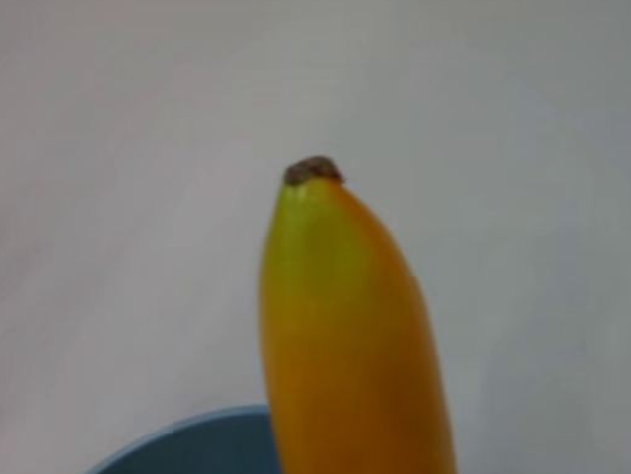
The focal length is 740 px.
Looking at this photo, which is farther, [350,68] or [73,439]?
[350,68]

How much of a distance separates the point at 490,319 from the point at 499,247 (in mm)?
39

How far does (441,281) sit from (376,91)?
157mm

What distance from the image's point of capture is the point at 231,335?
13.43 inches

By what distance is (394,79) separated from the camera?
436 mm

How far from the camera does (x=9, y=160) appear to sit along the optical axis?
20.79 inches

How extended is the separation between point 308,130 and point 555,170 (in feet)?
0.49

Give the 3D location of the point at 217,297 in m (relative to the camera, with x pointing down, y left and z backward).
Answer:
(0.030, 0.047, -0.362)

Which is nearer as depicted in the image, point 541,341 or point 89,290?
point 541,341

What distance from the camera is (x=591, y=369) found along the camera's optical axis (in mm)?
266

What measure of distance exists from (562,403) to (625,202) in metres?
0.10

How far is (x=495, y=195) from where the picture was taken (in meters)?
0.34

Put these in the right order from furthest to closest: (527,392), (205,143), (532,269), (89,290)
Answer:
(205,143) → (89,290) → (532,269) → (527,392)

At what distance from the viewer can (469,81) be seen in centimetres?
40.9

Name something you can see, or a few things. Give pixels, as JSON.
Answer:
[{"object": "banana", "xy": [349, 369]}]

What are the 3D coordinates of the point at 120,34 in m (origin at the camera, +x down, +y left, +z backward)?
(-0.162, 0.156, -0.612)

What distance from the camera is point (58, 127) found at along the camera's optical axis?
1.769ft

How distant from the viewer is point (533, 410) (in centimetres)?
26.3
